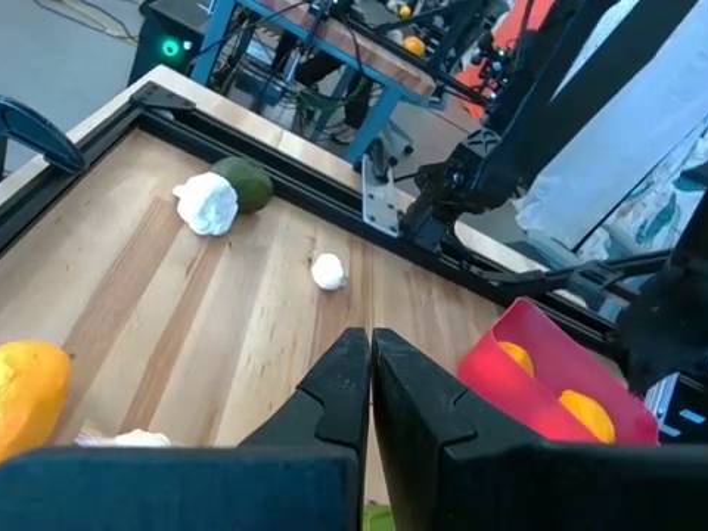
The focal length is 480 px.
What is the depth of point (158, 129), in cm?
53.3
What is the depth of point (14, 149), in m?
0.418
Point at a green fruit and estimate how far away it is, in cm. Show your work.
Location: (248, 179)
Edges: (230, 158), (263, 207)
Apparent span = √((263 - 230)² + (207 - 158)²) = 59 px
Physical span ≈ 5.9 cm
Depth = focal length × physical span / apparent span = 480 × 5.9 / 59 = 48.0 cm
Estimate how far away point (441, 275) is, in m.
0.626
